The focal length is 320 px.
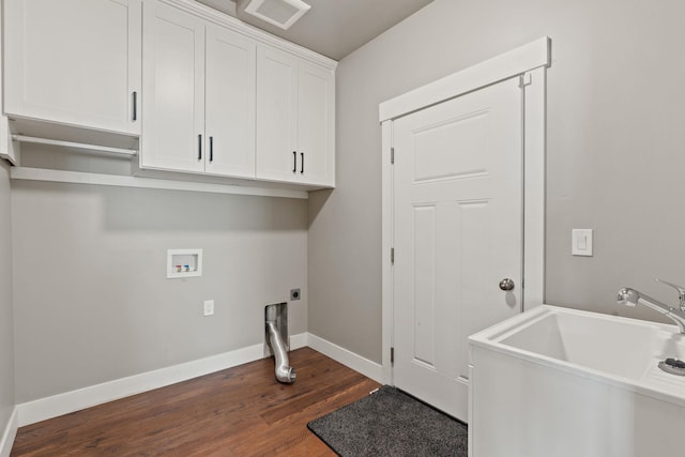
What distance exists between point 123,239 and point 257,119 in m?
1.27

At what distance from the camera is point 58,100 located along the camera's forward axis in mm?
1666

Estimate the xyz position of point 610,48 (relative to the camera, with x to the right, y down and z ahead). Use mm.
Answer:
(1172, -786, 1407)

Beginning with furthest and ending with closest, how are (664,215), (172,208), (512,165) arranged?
1. (172,208)
2. (512,165)
3. (664,215)

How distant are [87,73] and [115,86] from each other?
0.13 m

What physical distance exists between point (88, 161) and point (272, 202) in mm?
1358

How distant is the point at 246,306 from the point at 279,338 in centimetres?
41

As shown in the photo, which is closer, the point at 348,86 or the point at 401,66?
the point at 401,66

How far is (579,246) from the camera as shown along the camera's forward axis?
150 cm

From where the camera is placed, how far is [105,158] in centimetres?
216

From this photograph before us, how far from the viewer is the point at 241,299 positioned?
2.80 meters

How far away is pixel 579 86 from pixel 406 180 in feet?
3.47

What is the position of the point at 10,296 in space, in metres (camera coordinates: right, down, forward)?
(-1.88, 0.39, 1.82)

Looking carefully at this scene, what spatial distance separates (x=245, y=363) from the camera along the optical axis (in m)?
2.79

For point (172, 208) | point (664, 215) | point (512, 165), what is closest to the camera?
point (664, 215)

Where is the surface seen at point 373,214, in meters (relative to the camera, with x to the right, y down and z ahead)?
(0.24, -0.11, 2.54)

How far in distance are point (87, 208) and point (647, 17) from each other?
10.2 ft

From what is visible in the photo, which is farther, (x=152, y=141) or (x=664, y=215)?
(x=152, y=141)

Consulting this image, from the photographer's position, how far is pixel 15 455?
1.66m

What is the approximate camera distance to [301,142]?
8.75 feet

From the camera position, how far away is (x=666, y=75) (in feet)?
4.20

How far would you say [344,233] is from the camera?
281cm

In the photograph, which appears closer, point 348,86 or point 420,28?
point 420,28
